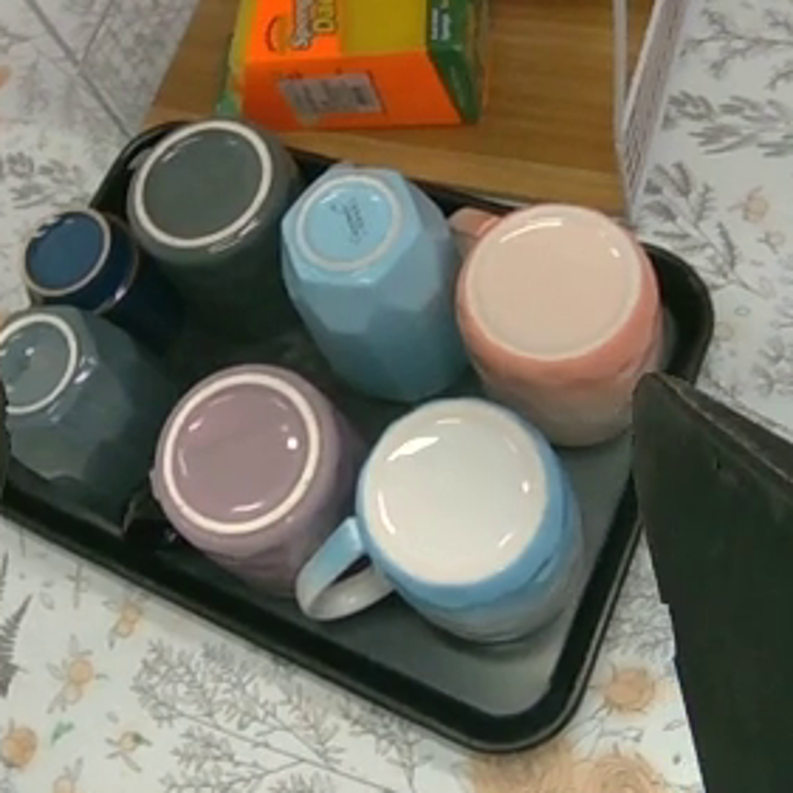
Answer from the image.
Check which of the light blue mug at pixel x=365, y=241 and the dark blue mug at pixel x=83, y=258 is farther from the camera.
dark blue mug
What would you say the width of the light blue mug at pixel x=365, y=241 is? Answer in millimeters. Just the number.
74
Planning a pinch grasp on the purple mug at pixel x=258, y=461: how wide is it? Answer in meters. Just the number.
0.084
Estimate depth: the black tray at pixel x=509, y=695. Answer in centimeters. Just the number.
47.4
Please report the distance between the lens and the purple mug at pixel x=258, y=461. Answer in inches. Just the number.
18.3
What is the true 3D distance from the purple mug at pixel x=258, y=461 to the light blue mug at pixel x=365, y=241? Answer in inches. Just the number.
4.0
